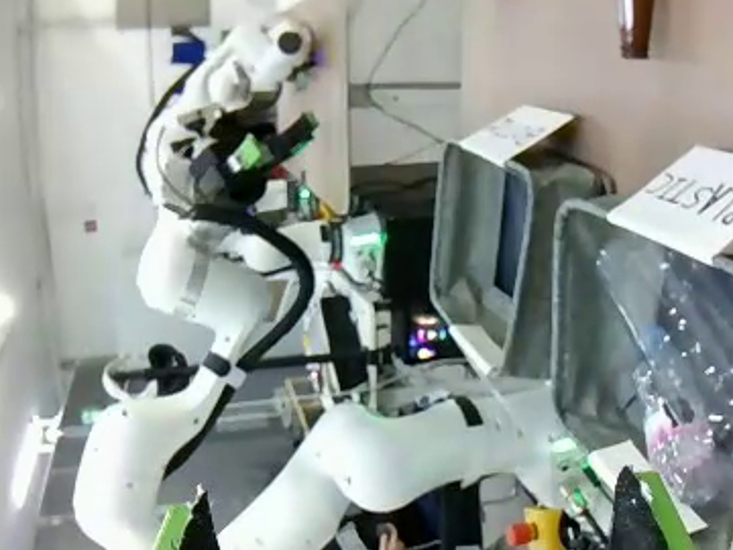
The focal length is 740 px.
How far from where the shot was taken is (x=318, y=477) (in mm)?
926

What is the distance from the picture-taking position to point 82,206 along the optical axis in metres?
5.763

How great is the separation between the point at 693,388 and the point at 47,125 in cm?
588.7

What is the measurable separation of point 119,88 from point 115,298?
1.731m

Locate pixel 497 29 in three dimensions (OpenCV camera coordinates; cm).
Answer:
(17.1, -32.6, 93.8)

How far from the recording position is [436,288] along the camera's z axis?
98.9 cm

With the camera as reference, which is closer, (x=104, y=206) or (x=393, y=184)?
(x=393, y=184)

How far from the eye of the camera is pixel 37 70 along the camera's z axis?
5.446 metres

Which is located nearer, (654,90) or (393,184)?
(654,90)

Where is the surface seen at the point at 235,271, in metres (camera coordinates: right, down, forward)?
(-0.175, -0.005, 0.980)

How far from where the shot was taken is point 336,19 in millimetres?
1933

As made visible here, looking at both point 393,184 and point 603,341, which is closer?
point 603,341

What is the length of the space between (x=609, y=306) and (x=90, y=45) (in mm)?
5770

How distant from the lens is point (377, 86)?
1965mm

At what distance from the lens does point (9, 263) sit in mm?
4638

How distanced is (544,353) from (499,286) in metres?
0.240

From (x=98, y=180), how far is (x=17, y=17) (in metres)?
1.498

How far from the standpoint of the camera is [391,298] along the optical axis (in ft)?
7.131

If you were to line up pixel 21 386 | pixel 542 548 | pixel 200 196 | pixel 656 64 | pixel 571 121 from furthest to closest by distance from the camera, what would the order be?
1. pixel 21 386
2. pixel 542 548
3. pixel 200 196
4. pixel 571 121
5. pixel 656 64

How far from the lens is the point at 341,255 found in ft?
6.967

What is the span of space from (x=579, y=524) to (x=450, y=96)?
1.318 metres

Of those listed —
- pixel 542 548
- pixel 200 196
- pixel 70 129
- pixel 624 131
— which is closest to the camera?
pixel 624 131

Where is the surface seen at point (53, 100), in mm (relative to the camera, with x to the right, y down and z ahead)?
(-2514, -1432, 5531)
